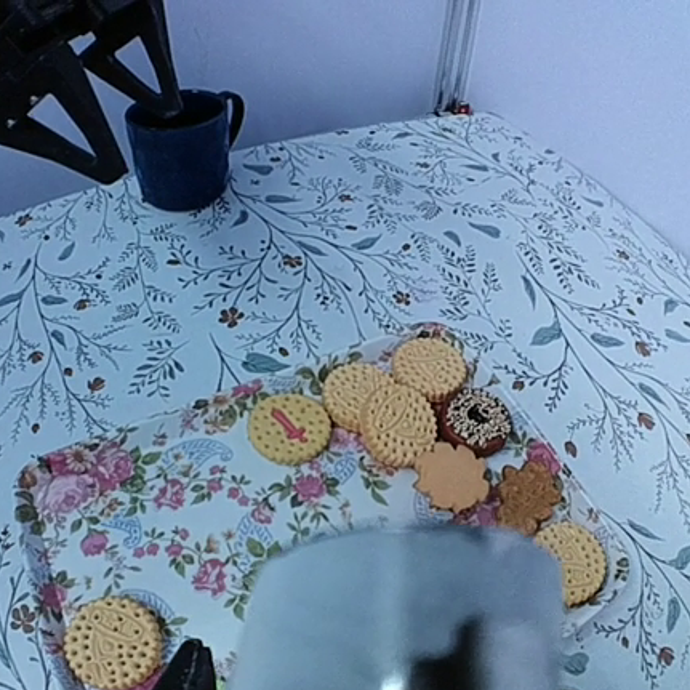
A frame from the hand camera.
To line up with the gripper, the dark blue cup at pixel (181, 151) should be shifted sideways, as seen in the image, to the right.
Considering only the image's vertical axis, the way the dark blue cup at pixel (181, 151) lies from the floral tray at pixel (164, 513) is up.
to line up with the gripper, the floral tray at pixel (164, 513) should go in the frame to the right.
